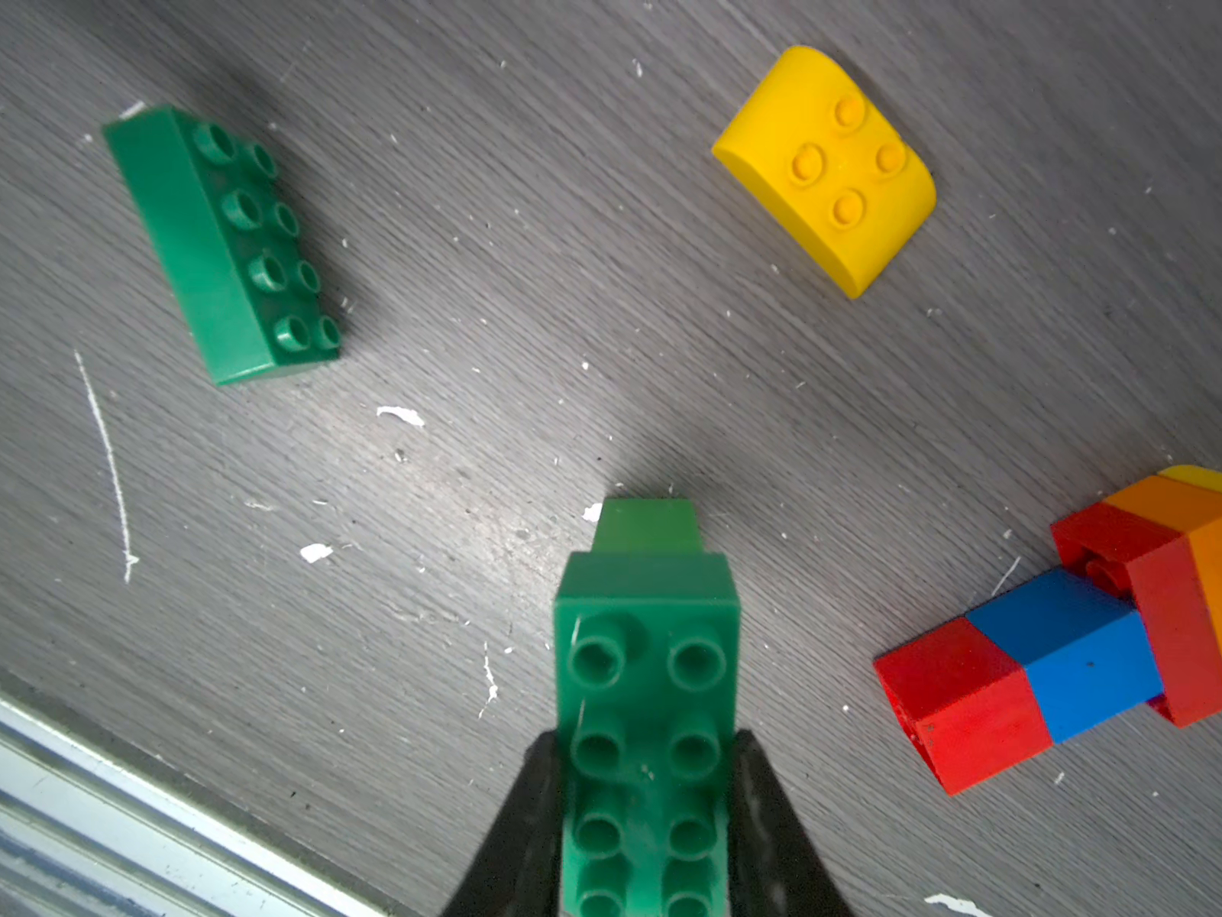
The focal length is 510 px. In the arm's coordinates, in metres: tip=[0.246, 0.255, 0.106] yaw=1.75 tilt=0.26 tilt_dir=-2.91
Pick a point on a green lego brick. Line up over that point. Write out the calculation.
Green lego brick: pixel (196, 173)
Where the gripper would land: (656, 755)
Error right in the image ≈ -0.118 m
Error up in the image ≈ 0.109 m
Image right, in the arm's axes = (cos(yaw), sin(yaw)) = (cos(1.75), sin(1.75)) = (-0.178, 0.984)
Image up, in the arm's axes = (-sin(yaw), cos(yaw)) = (-0.984, -0.178)
Move = error right × image right + error up × image up = -0.118 × (-0.178, 0.984) + 0.109 × (-0.984, -0.178) = (-0.086, -0.136) m
New position = tip + move = (0.246, 0.255) + (-0.086, -0.136) = (0.160, 0.119) m
Length of the move = √((-0.086)² + (-0.136)²) = 0.161 m
Lined up before moving (within 0.02 m)? 0.161 ≥ 0.02, so no
